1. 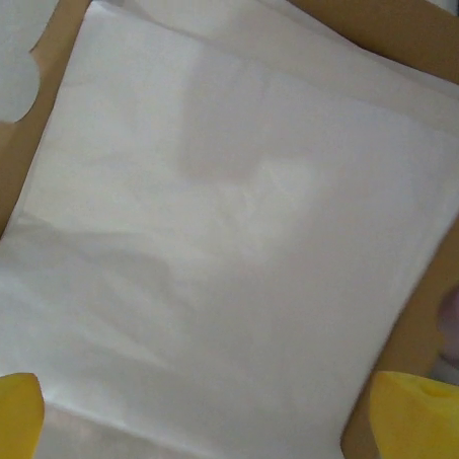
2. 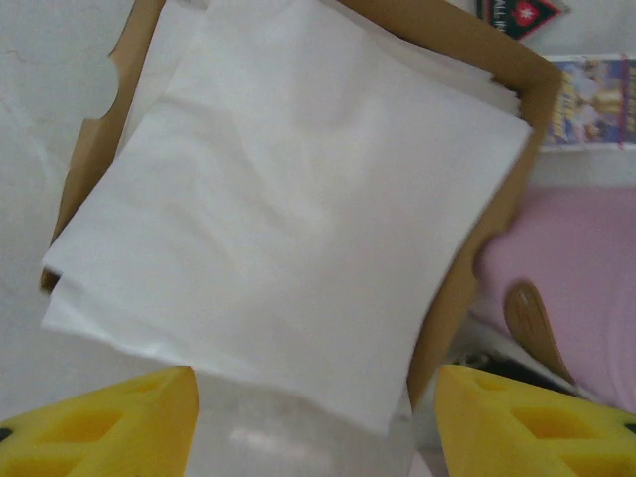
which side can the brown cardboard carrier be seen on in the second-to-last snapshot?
right

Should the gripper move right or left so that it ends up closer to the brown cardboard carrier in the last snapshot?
right

